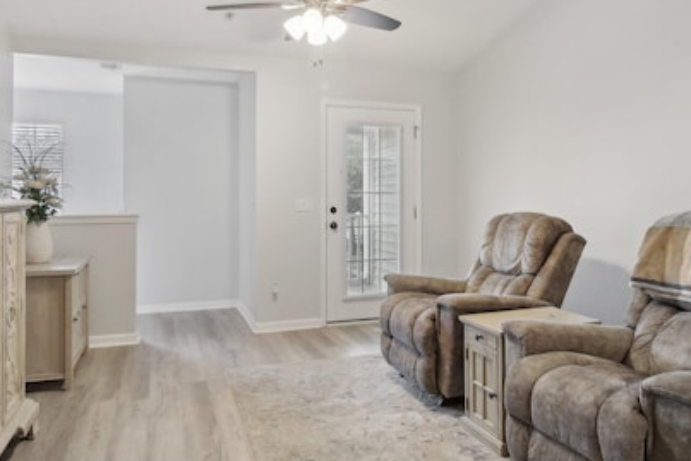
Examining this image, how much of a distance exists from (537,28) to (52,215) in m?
4.07

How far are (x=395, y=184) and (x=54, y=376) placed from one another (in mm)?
3255

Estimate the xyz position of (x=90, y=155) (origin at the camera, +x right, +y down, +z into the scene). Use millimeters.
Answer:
(-3108, -922, 5780)

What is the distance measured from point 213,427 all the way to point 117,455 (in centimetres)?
49

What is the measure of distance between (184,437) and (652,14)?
3714 mm

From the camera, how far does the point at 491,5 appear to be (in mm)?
3948

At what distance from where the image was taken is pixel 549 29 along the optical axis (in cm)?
390

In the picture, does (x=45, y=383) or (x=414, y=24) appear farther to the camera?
(x=414, y=24)

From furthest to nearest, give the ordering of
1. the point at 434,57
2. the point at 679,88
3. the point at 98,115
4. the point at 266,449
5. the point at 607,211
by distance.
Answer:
1. the point at 98,115
2. the point at 434,57
3. the point at 607,211
4. the point at 679,88
5. the point at 266,449

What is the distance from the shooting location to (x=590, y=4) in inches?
139

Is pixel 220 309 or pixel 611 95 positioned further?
pixel 220 309

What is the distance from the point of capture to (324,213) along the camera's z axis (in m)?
4.65

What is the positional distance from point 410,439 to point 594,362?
0.96 m

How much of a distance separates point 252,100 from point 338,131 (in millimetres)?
854

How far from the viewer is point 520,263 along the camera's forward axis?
3.23m

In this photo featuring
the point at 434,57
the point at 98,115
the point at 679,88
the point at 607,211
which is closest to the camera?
the point at 679,88

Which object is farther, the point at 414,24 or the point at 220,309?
the point at 220,309

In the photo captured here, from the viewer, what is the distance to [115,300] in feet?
13.2

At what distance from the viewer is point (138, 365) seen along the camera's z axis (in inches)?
141

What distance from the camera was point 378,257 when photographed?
16.2 ft

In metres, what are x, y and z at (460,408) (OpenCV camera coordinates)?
(0.65, 1.01, 2.98)

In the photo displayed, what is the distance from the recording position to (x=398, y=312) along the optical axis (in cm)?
320

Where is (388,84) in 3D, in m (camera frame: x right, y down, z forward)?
(0.41, -1.44, 4.80)
